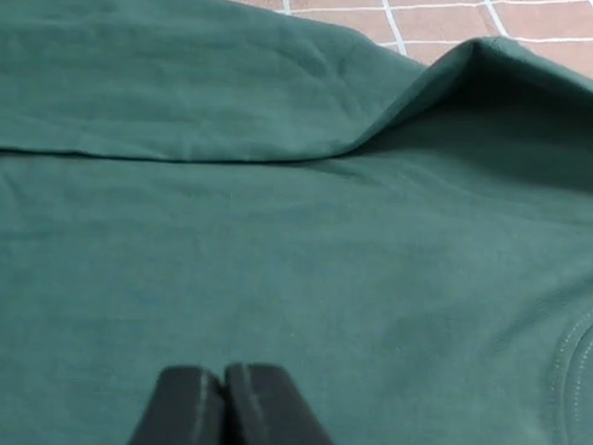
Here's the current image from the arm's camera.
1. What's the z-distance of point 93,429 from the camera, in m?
Close to 0.317m.
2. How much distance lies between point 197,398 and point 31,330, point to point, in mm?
257mm
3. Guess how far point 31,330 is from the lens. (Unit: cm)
The depth is 35.0cm.
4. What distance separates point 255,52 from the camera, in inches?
Its depth is about 18.6in.
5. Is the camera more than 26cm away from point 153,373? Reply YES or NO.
YES
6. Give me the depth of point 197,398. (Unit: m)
Approximately 0.105m.
